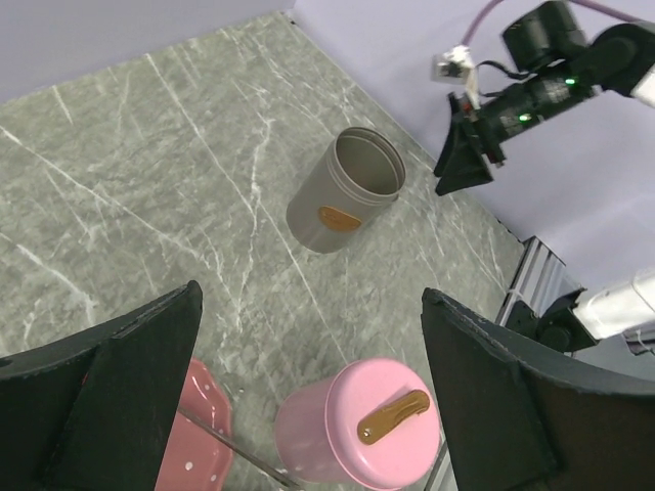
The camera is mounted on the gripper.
Which is the far one, the spot at pixel (303, 311) or the spot at pixel (646, 246)? The spot at pixel (646, 246)
how far away is the spot at pixel (324, 295) from the camera in this shot Around 22 inches
Compute the depth difference, the spot at pixel (364, 269) minus the spot at pixel (90, 415). Around 21 inches
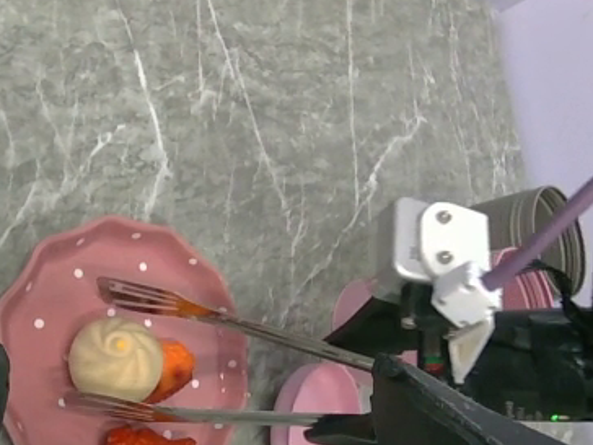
Which is the far one, the spot at pixel (504, 87) or the spot at pixel (404, 230)? The spot at pixel (504, 87)
how far away is the spot at pixel (497, 334) from the camera in this shot Around 13 inches
Compute the depth difference, the spot at pixel (517, 48) minus the spot at pixel (106, 268). Around 23 inches
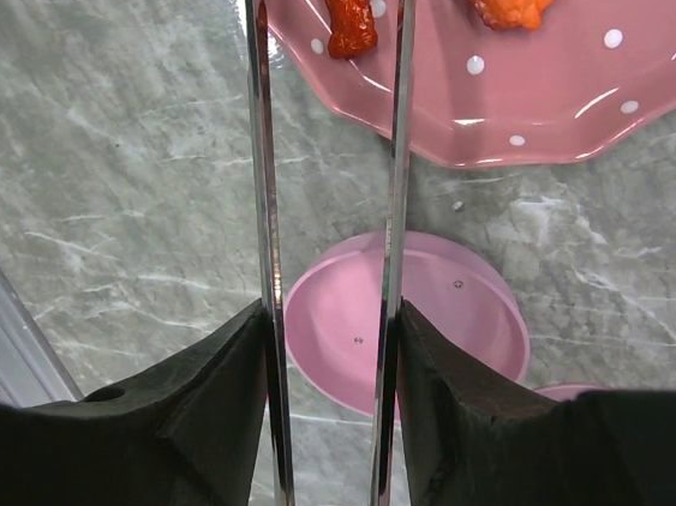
how far away is the spot at pixel (99, 282) from the camera in this shot Around 10 inches
Compute the depth difference, the spot at pixel (88, 176) minus the spot at pixel (509, 389). Around 6 inches
